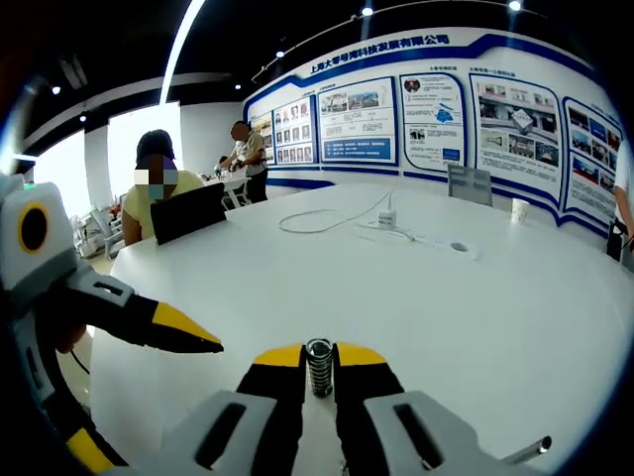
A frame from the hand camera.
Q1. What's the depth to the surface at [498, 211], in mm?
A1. 610 mm

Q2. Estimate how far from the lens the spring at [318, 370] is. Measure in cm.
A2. 11.2 cm

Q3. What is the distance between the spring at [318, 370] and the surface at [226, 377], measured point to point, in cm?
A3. 9.4 cm

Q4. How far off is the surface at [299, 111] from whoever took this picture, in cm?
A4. 272.4 cm

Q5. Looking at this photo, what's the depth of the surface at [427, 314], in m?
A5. 0.201 m

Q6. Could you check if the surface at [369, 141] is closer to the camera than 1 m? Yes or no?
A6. no

